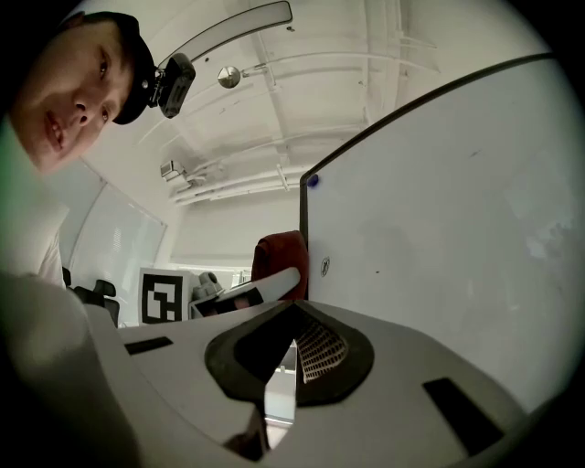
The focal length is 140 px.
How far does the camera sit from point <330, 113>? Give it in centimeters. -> The depth is 151.2 cm.
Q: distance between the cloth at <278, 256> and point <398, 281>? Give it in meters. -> roughly 0.144 m
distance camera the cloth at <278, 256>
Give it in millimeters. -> 184 mm, roughly.
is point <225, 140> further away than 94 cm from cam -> Yep.
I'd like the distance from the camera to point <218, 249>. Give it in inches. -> Somewhere near 68.8 in.
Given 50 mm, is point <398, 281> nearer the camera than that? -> Nope.
